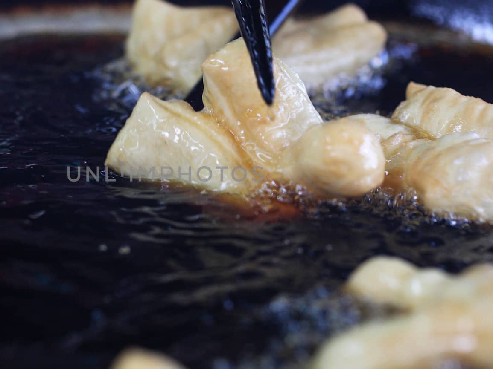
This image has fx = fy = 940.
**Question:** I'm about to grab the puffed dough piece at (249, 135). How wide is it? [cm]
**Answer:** I'd put it at 4.9 cm.

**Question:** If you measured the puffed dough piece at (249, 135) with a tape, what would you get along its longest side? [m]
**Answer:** About 0.082 m.

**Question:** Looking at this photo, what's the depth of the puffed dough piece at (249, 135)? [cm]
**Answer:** The depth is 30.3 cm.

